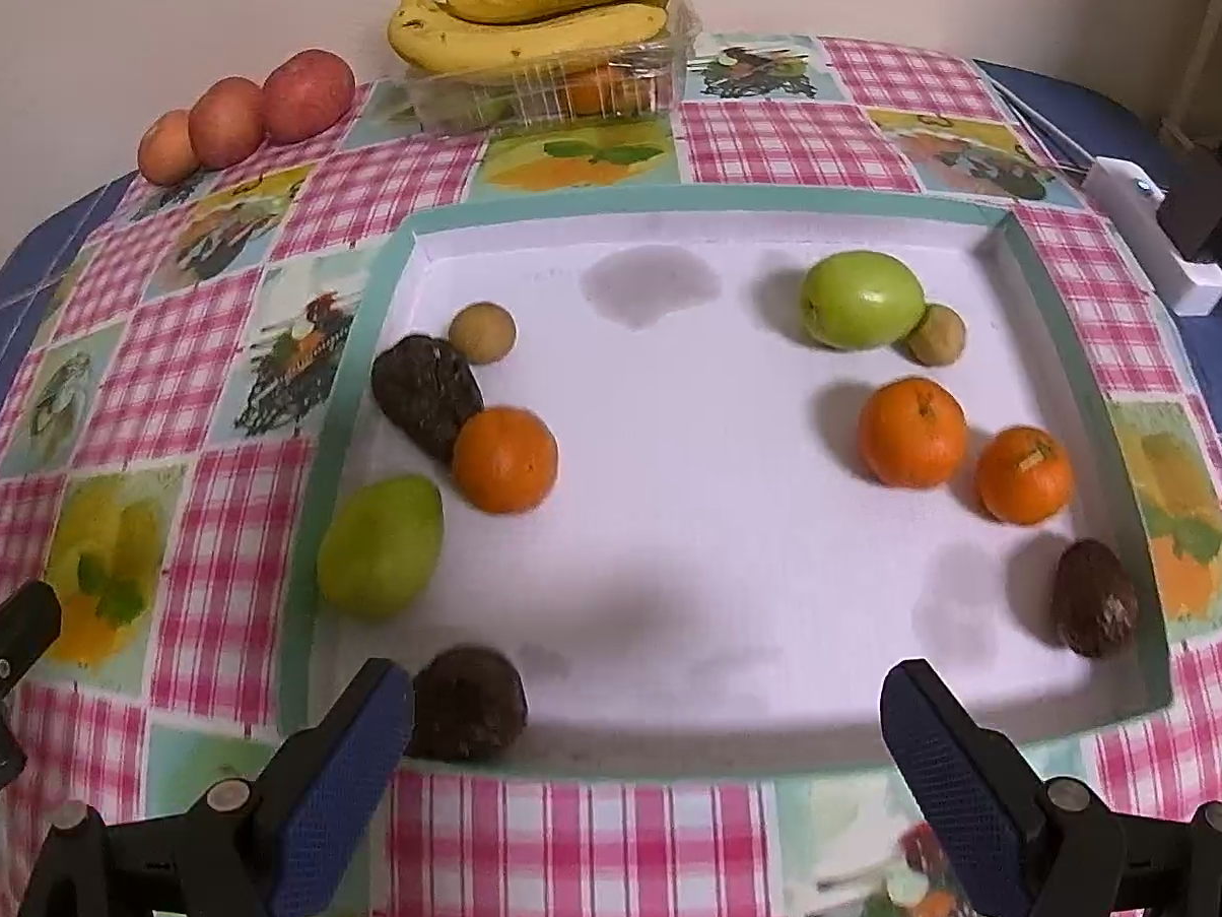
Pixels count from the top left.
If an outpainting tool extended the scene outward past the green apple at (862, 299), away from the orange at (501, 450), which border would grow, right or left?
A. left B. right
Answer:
B. right
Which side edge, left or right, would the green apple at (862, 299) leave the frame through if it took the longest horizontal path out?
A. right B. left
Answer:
B. left
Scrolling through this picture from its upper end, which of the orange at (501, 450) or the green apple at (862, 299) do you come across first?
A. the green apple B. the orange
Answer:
A. the green apple
